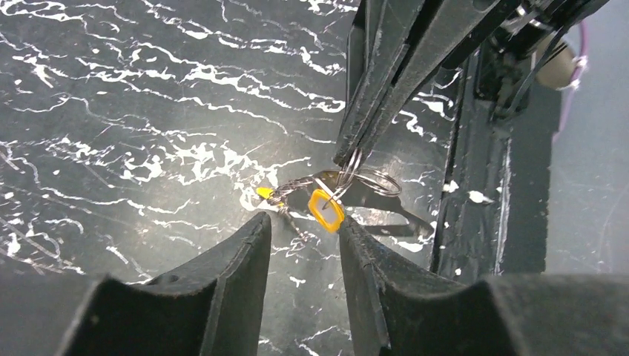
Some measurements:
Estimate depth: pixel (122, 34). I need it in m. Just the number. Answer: 0.395
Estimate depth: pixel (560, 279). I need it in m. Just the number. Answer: 0.034
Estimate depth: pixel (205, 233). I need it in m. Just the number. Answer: 0.335
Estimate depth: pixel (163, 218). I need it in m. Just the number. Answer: 0.336
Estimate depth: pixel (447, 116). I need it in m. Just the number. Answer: 0.398
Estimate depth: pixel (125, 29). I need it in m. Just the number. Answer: 0.397
